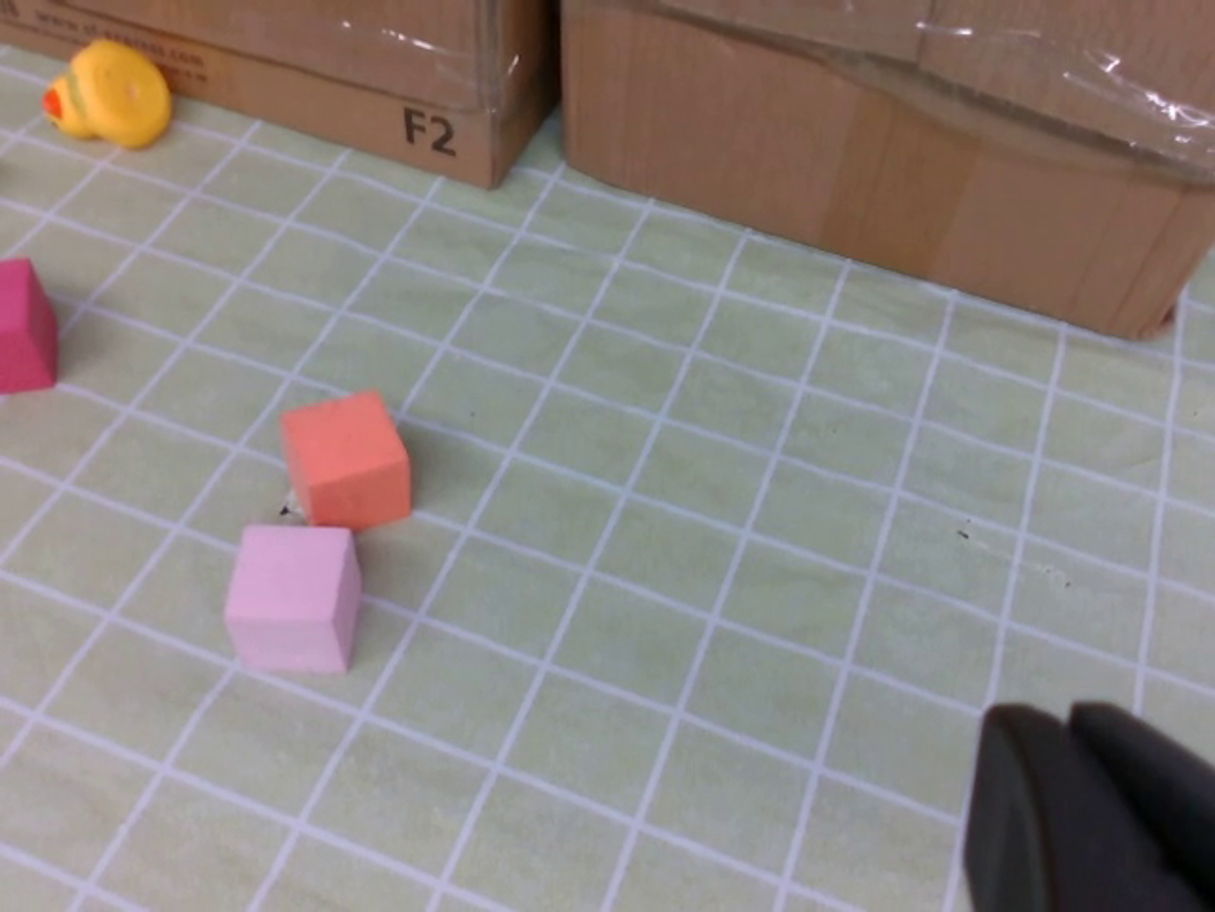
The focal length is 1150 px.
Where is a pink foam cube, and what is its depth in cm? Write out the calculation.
Position in the image: (297, 580)
Opposite edges: (290, 672), (296, 526)
Span in the image = sqrt((296 - 290)**2 + (672 - 526)**2) = 146 px
Actual span ~ 5.0 cm
Distance = focal length * actual span / span in the image = 1150 * 5.0 / 146 = 39.4 cm
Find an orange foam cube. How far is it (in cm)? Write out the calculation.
Position in the image: (348, 456)
Opposite edges: (333, 401), (364, 529)
Span in the image = sqrt((364 - 333)**2 + (529 - 401)**2) = 132 px
Actual span ~ 4.8 cm
Distance = focal length * actual span / span in the image = 1150 * 4.8 / 132 = 41.8 cm
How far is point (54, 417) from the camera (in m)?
0.449
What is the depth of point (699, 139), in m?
0.517
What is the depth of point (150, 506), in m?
0.429
